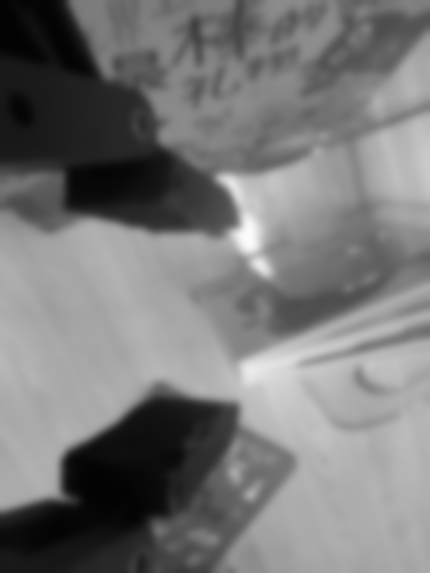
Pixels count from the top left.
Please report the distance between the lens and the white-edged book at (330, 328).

219 millimetres.

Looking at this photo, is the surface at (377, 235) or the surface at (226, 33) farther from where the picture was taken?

The surface at (377, 235).

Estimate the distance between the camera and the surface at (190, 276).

335 millimetres.

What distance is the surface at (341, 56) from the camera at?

207 millimetres.

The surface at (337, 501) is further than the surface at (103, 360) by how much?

106 millimetres.

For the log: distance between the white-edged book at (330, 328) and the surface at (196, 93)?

143 millimetres.

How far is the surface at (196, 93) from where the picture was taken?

188 millimetres.

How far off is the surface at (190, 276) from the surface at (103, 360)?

106 millimetres.

